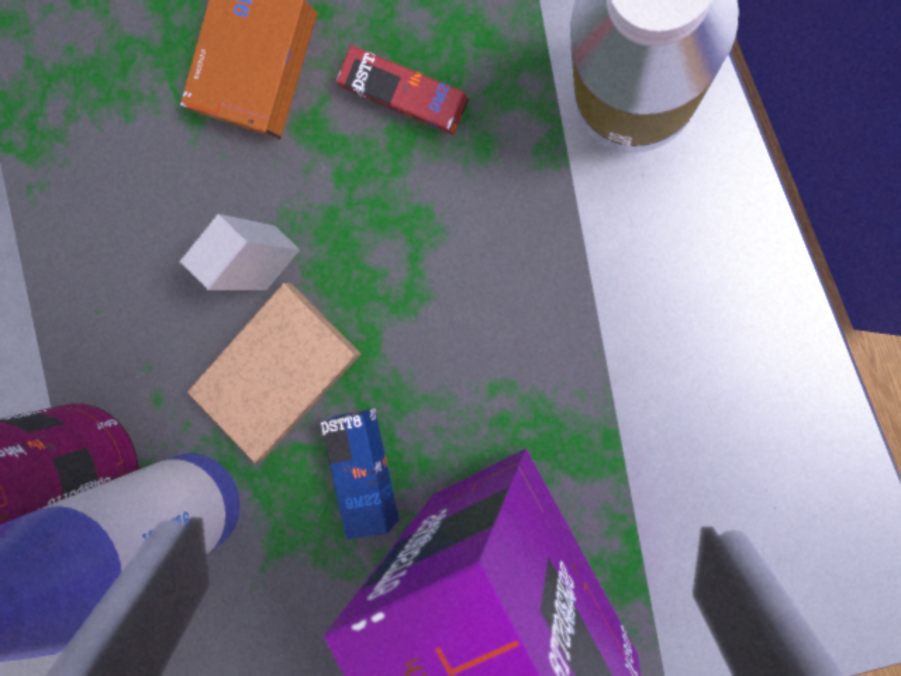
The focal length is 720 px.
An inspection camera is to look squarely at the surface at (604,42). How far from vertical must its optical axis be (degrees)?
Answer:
60
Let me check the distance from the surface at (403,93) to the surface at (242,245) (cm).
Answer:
9.8
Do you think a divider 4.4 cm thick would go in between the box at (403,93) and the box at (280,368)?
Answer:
yep
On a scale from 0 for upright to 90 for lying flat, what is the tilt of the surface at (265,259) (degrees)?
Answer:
0
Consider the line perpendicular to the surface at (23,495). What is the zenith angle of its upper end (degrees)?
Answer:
90
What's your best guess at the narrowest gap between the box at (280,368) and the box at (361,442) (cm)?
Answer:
1.1
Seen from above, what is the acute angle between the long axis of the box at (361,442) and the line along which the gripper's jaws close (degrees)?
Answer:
77
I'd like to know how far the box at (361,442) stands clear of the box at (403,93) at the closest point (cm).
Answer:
13.1
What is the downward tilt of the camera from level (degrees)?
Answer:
79
